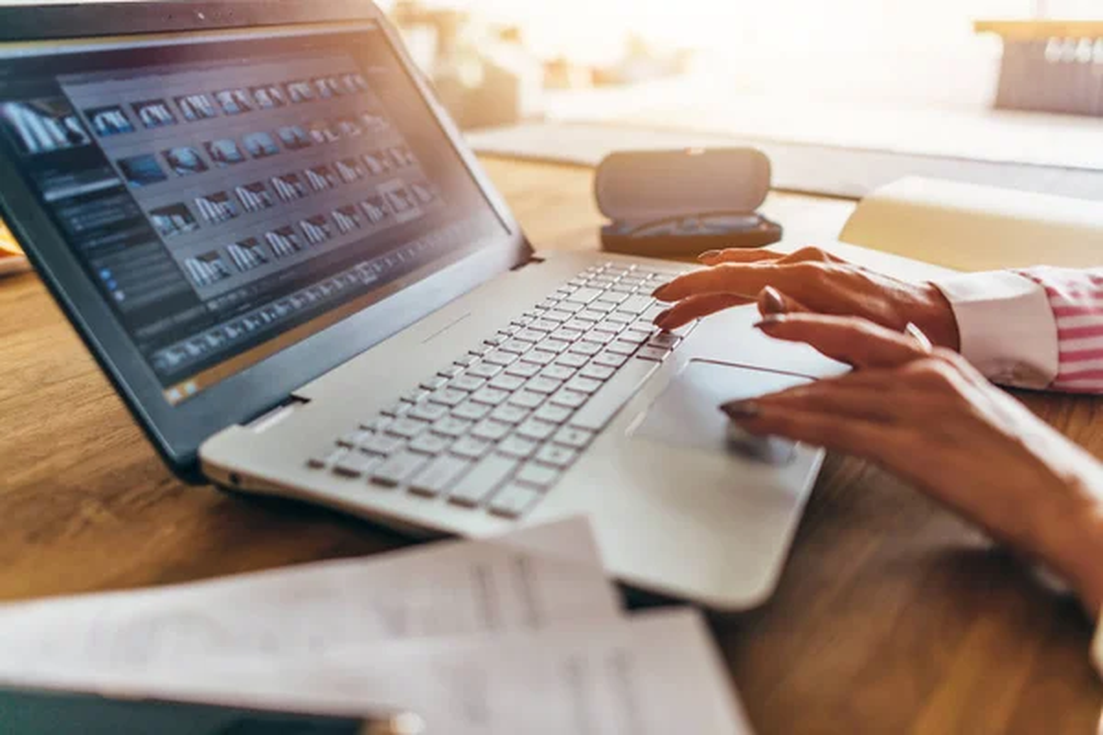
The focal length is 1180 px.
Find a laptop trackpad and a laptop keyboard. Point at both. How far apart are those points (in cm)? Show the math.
Laptop trackpad: at (706, 418), depth ≈ 67.7 cm
Laptop keyboard: at (515, 399), depth ≈ 69.7 cm
Difference across the image ≈ 11.1 cm
Depth difference = 69.7 − 67.7 = 2.0 cm
Straight-line distance = √(difference across the image² + depth difference²) = √(11.1² + 2.0²) = 11.3 cm
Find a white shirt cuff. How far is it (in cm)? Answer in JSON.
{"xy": [1004, 327], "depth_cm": 77.3}
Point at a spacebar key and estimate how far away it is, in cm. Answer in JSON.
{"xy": [613, 395], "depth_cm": 70.1}
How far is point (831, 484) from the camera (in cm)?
67.6
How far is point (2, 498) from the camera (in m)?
0.69
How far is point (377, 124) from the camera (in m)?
0.92
